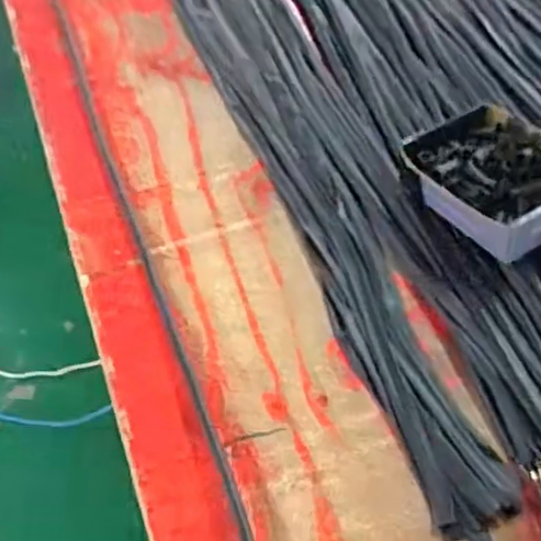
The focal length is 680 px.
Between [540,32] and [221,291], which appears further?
[540,32]

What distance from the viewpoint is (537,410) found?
0.792 metres

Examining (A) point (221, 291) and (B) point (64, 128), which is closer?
(A) point (221, 291)

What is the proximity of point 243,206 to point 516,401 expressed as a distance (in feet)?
1.826

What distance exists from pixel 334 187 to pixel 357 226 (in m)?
0.101

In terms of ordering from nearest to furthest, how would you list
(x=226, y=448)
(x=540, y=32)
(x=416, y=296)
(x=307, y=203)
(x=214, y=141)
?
(x=226, y=448), (x=416, y=296), (x=307, y=203), (x=214, y=141), (x=540, y=32)

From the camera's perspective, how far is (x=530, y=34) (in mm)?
1456

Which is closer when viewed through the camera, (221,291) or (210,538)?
(210,538)

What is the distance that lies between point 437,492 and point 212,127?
82.7cm

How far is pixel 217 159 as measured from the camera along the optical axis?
1.258 meters

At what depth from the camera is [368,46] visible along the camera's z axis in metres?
1.443

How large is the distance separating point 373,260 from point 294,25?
691 millimetres

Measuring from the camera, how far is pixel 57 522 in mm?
1538

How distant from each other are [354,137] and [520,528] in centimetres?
74.9

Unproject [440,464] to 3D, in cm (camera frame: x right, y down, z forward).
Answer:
(20.4, 23.2, 77.5)

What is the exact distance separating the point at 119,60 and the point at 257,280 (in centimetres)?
68.6

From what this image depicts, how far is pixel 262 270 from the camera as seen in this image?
1.054 metres

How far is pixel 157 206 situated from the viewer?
1.181 meters

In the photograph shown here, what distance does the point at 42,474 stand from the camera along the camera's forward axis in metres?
1.634

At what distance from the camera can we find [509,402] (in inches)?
32.02

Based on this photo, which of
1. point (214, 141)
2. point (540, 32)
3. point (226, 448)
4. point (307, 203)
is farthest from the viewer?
point (540, 32)

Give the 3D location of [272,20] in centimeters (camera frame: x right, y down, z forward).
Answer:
(1.2, -50.2, 154.8)

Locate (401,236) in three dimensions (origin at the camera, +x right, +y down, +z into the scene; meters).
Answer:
(0.203, -0.048, 1.064)
